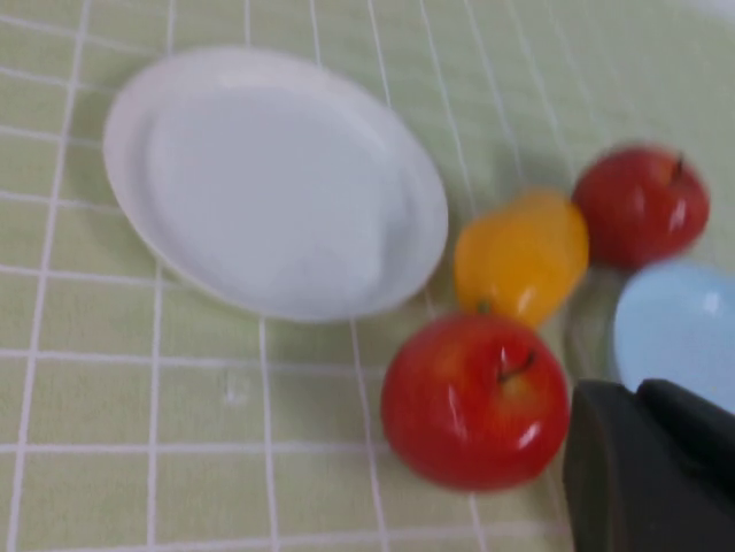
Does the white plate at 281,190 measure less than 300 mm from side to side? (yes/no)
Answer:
yes
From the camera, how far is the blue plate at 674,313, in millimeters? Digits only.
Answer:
439
